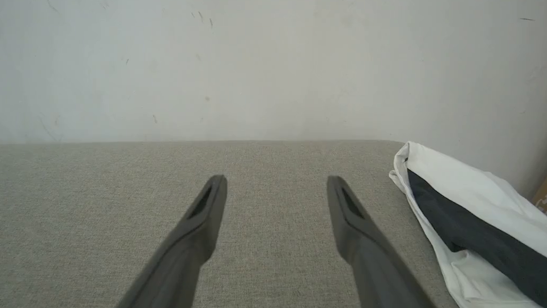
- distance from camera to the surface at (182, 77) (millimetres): 556
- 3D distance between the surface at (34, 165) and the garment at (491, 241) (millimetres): 583
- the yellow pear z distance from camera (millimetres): Yellow pear not visible
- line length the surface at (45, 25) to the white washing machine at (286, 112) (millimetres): No white washing machine in view
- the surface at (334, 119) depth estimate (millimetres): 616
